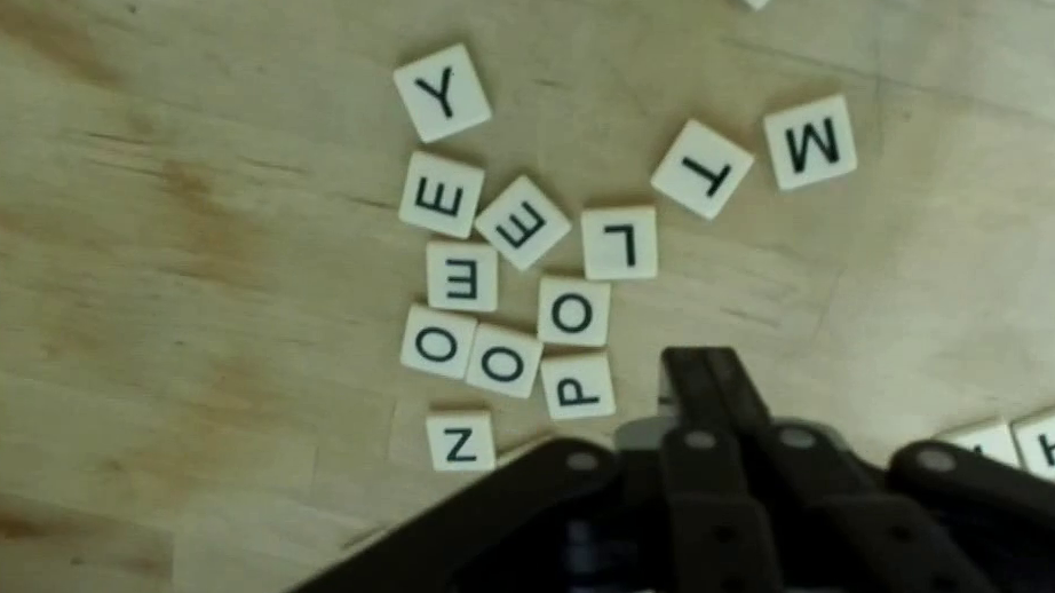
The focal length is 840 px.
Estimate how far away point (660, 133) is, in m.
0.205
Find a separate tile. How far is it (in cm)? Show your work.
Position in the image: (808, 129)
Opposite edges: (772, 153), (851, 132)
Apparent size = √((851 − 772)² + (153 − 132)²) = 82 px
Actual size ≈ 1.9 cm
Distance from the camera = focal length × actual size / apparent size = 840 × 1.9 / 82 = 19.5 cm
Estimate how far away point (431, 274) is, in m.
0.222
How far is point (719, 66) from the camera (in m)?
0.198
